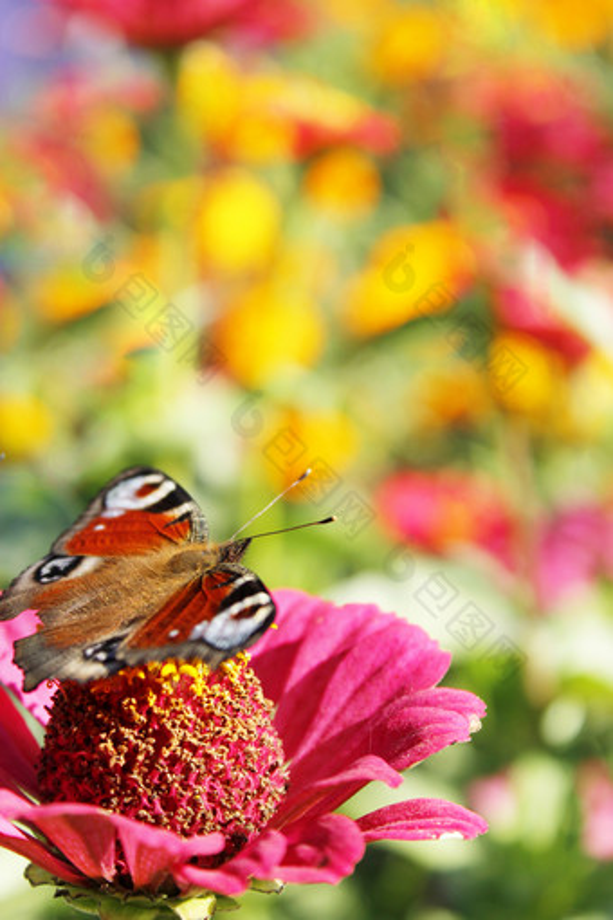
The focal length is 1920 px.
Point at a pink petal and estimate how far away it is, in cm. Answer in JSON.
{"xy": [384, 736], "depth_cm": 21.0}
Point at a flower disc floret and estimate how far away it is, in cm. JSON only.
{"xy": [168, 749], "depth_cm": 20.8}
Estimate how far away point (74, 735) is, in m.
0.210
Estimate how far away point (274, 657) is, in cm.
23.3
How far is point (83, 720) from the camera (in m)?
0.210
